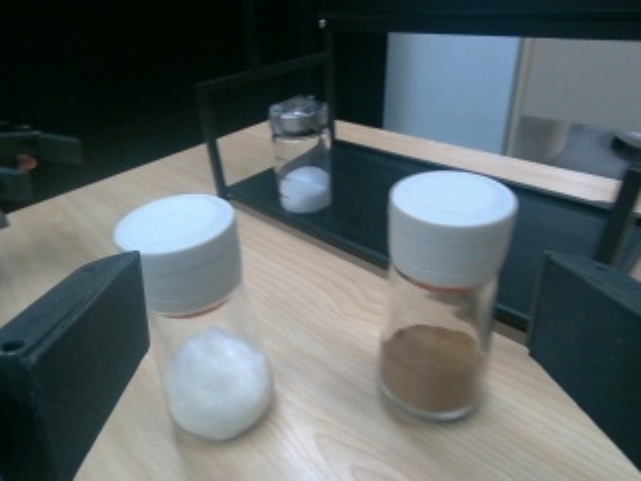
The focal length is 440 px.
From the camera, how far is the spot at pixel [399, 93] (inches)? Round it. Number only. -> 75
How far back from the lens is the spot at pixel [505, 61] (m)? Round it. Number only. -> 1.59
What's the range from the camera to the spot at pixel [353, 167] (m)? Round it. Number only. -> 0.59
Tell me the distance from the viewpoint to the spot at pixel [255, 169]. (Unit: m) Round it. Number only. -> 0.63
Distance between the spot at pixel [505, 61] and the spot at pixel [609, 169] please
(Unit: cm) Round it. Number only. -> 85
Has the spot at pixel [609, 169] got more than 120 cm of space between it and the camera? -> Yes.
